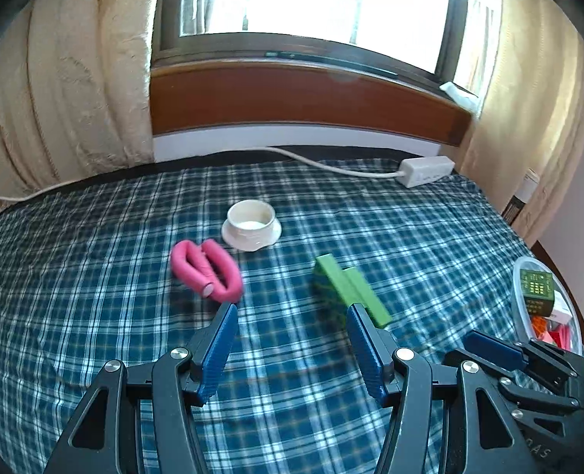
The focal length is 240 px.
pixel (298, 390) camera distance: 14.8cm
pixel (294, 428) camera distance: 12.6cm
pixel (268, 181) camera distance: 33.5cm
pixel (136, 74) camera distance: 20.2cm
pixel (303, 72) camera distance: 32.1cm
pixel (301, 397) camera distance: 14.3cm
